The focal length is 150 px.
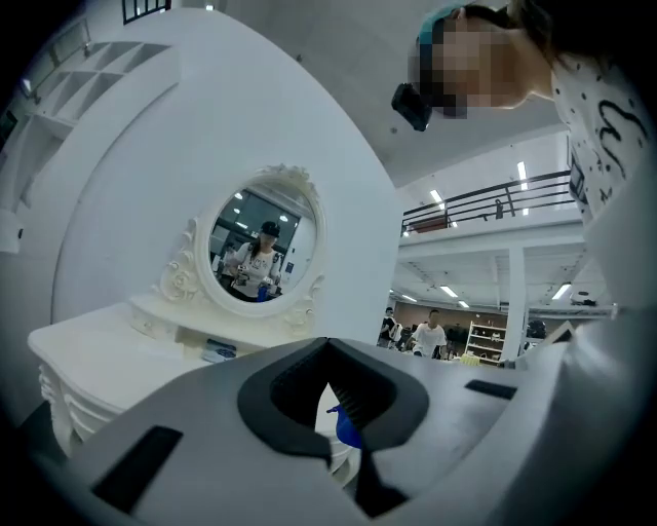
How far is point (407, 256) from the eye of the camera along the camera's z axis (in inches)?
122.07

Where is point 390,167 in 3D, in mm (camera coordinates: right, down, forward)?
(2066, -3054, 4291)

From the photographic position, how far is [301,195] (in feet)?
2.299

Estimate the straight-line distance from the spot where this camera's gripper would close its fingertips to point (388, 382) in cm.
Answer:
5.6

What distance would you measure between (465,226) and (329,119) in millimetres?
2761

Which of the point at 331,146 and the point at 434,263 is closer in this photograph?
the point at 331,146

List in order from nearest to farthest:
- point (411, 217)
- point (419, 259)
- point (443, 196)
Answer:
point (419, 259)
point (411, 217)
point (443, 196)

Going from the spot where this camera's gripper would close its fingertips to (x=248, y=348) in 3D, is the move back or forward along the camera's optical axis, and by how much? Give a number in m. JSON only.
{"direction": "forward", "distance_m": 0.351}

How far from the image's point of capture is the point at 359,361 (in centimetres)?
7.5

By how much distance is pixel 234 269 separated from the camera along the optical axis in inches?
22.01

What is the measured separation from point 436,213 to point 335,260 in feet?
11.525

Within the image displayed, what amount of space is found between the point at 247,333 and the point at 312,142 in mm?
984

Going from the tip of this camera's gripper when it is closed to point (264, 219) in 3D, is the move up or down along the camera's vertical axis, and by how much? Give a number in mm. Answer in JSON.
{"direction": "up", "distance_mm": 244}

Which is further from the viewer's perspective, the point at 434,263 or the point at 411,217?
the point at 411,217

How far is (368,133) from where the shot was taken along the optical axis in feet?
11.838

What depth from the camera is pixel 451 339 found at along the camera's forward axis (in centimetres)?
473.4

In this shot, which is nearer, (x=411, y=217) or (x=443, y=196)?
(x=411, y=217)

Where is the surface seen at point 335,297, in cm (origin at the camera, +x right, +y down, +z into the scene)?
(4.6, 17.1, 76.6)

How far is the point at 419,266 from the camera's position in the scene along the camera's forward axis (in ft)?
12.388

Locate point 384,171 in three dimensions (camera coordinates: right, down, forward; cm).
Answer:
(47.2, -74.7, 110.1)

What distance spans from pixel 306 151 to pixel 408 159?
4731 millimetres

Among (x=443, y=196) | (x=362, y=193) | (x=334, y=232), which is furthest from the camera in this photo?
(x=443, y=196)

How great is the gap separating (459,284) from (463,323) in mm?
2187

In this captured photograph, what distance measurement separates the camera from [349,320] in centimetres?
81.5

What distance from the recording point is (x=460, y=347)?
14.145 ft

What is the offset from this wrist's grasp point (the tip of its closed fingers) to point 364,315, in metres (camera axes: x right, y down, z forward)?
(0.225, 0.261, 0.774)

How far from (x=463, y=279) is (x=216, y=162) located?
18.264ft
